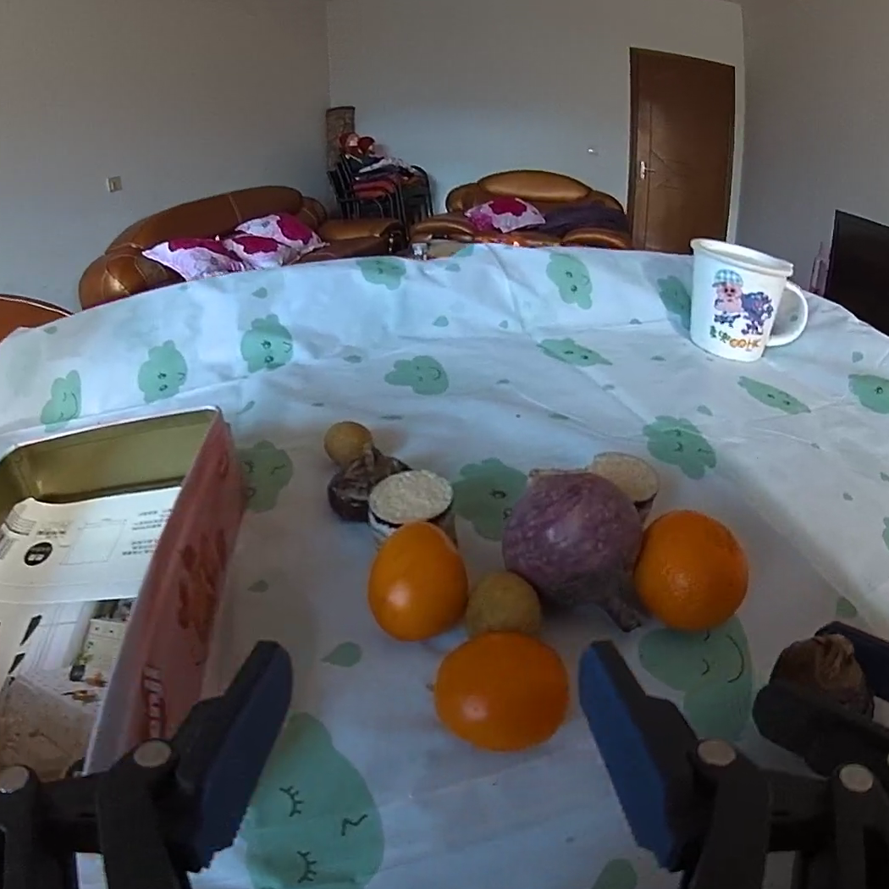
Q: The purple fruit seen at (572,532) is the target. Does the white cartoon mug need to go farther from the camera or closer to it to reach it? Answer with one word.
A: closer
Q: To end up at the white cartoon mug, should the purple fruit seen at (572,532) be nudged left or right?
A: right
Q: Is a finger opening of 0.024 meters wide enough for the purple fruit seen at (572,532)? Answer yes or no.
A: no
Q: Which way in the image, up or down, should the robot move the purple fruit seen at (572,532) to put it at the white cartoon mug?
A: up
